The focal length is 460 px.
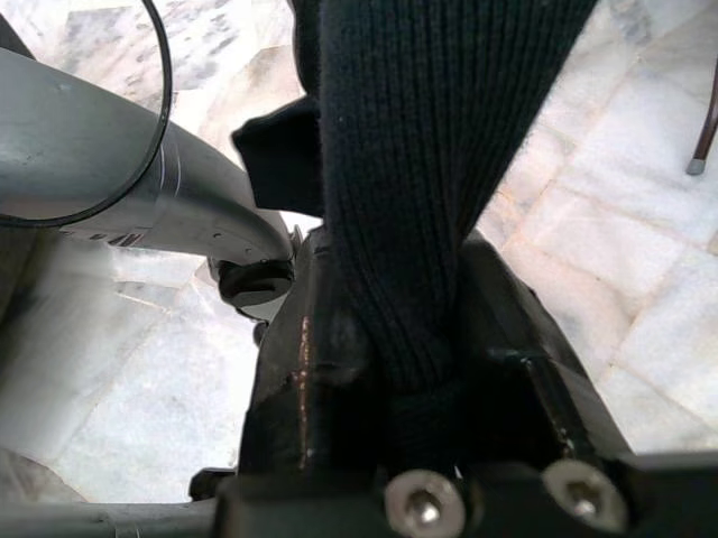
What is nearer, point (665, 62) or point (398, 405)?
point (398, 405)

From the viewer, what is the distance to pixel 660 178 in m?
0.849

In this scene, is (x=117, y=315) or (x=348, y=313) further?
(x=117, y=315)

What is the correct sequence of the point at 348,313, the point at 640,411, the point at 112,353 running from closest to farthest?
the point at 348,313 → the point at 640,411 → the point at 112,353

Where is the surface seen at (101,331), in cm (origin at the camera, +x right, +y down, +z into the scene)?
(-52.4, 13.9, 91.1)

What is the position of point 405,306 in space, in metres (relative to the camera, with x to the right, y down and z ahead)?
(0.006, 0.006, 0.062)

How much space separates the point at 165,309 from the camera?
2.981ft

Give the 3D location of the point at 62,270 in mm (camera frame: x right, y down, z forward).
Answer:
(-645, 17, 972)

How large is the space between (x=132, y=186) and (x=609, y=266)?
79.0 cm

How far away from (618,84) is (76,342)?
1238 mm

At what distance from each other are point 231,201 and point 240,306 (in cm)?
14.9

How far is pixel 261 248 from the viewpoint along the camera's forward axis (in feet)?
1.269

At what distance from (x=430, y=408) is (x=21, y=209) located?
0.856 ft

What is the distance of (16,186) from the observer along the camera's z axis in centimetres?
22.8

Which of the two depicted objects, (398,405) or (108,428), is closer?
(398,405)

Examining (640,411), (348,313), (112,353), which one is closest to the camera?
(348,313)

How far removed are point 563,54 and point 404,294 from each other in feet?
0.125

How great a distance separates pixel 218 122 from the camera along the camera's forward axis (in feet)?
3.356

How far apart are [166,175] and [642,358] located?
30.29 inches

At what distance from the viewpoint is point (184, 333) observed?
88.5 centimetres

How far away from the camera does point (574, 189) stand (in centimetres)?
86.2

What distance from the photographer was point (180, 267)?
0.937 m

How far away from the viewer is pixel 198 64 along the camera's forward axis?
1.097 m
